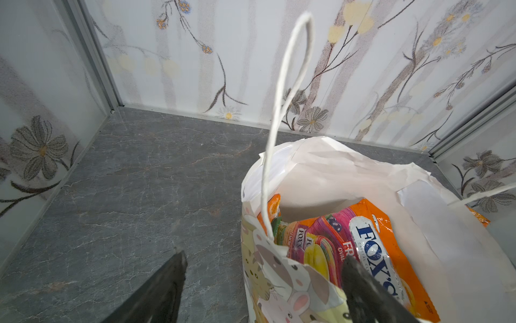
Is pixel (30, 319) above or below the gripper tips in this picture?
below
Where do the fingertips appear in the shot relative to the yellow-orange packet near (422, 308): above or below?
above
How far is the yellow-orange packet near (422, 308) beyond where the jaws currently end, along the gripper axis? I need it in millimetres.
36 millimeters
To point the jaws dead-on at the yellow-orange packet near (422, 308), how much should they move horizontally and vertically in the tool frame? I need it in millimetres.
162 millimeters to the right / 121 millimeters down
